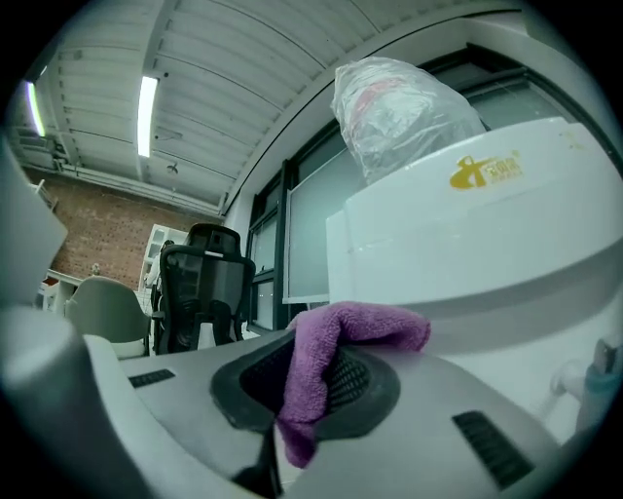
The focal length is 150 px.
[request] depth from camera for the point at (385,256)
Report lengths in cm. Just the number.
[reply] 9.5
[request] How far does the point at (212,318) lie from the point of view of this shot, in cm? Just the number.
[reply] 61.9
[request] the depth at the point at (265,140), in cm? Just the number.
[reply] 162.8
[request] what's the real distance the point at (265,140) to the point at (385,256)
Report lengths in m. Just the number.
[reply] 2.254
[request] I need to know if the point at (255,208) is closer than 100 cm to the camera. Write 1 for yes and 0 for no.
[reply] 0
